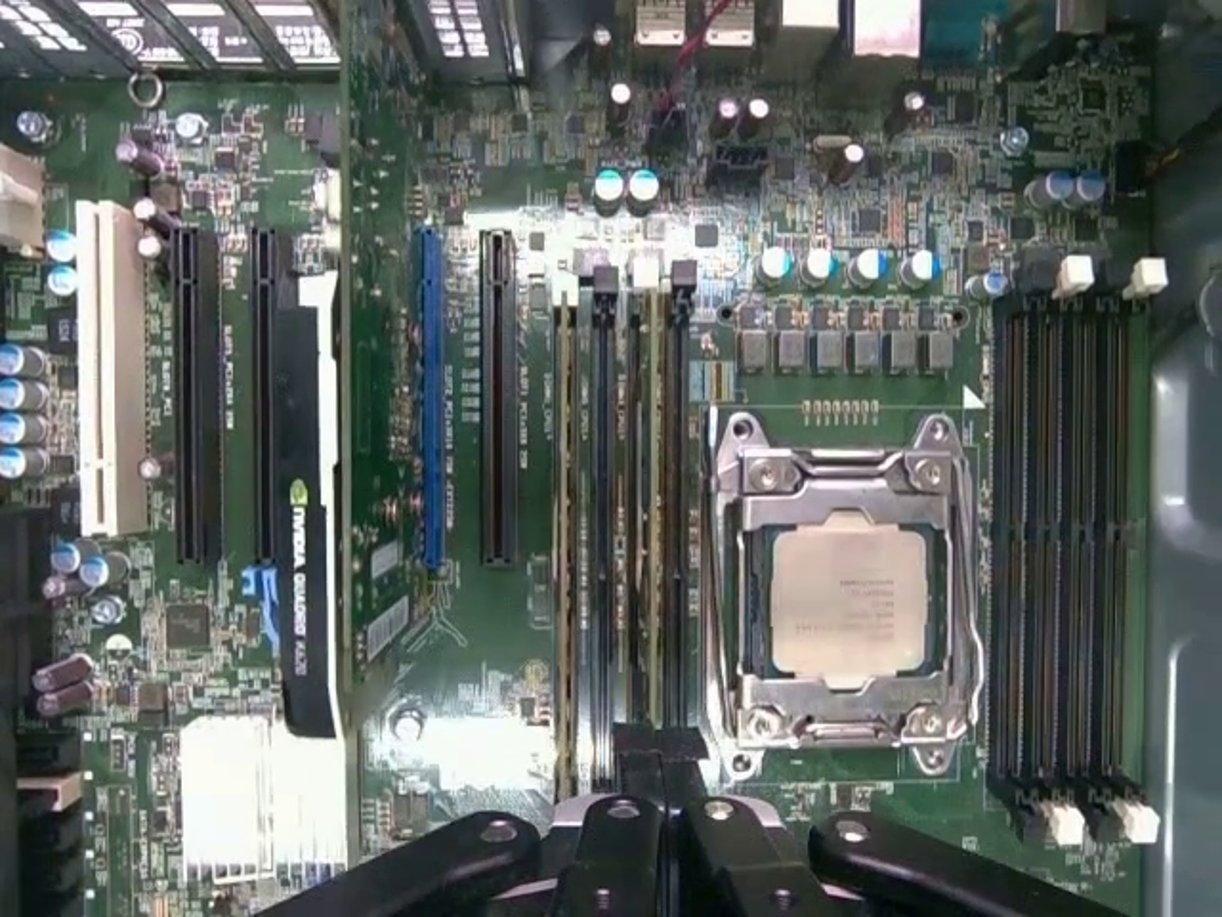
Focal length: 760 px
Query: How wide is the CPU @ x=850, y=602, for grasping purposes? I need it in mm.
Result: 44
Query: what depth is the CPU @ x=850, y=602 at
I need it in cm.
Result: 20.6
